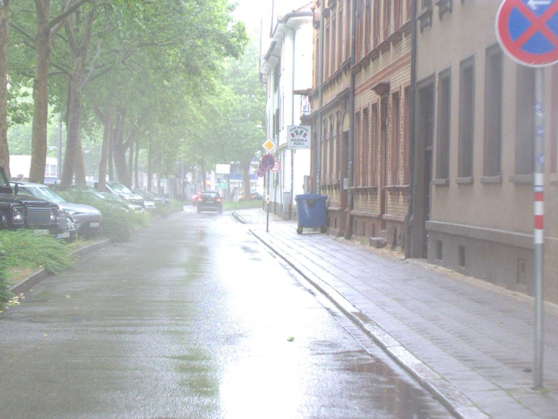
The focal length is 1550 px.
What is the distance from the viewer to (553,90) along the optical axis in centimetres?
1956

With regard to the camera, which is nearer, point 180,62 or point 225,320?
point 225,320

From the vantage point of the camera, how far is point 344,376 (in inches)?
483

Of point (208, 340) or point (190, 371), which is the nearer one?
point (190, 371)

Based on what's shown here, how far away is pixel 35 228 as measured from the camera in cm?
2734

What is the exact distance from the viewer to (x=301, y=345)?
14.6 m

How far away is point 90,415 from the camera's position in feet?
32.0

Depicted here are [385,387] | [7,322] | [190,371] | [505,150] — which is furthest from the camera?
[505,150]

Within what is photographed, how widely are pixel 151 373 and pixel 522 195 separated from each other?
1048 cm

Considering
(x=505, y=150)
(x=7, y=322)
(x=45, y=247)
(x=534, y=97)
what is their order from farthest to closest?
(x=45, y=247) → (x=505, y=150) → (x=534, y=97) → (x=7, y=322)

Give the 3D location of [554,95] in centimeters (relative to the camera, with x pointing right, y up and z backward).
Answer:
(346, 142, -1959)

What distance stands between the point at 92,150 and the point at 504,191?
44273mm

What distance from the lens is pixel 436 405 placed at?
10.8 meters

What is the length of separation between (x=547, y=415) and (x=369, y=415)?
1.15 m

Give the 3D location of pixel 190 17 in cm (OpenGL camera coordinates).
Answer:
(-318, 682, -5539)

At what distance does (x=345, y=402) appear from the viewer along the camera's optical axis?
10.8 meters

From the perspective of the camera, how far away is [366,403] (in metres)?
10.8

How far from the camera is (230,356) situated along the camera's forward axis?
13.6 metres

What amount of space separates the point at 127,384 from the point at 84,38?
147ft

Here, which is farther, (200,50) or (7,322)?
(200,50)

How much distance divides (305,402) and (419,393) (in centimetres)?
85

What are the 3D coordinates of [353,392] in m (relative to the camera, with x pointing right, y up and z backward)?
(0.54, -1.32, -11.28)

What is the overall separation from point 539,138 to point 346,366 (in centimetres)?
868
